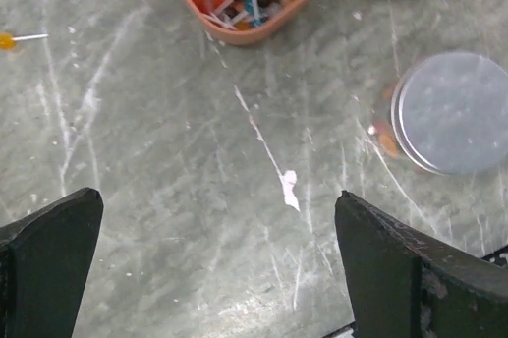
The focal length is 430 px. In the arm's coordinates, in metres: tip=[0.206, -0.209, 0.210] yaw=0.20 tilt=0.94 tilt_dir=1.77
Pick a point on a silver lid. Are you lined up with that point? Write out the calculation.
Silver lid: pixel (456, 102)
Where the gripper would land if it went straight down: (227, 181)
Error right in the image ~ 0.153 m
Error up in the image ~ 0.056 m
Image right, in the arm's axes = (cos(yaw), sin(yaw)) = (cos(0.20), sin(0.20)) = (0.980, 0.199)
Image up, in the arm's axes = (-sin(yaw), cos(yaw)) = (-0.199, 0.980)
Move = error right * image right + error up * image up = 0.153 * (0.980, 0.199) + 0.056 * (-0.199, 0.980) = (0.139, 0.085) m
Target = tip + move = (0.206, -0.209) + (0.139, 0.085) = (0.345, -0.124) m
Distance to move = sqrt(0.139**2 + 0.085**2) = 0.163 m
Lined up (within 0.02 m)? 0.163 >= 0.02, so no
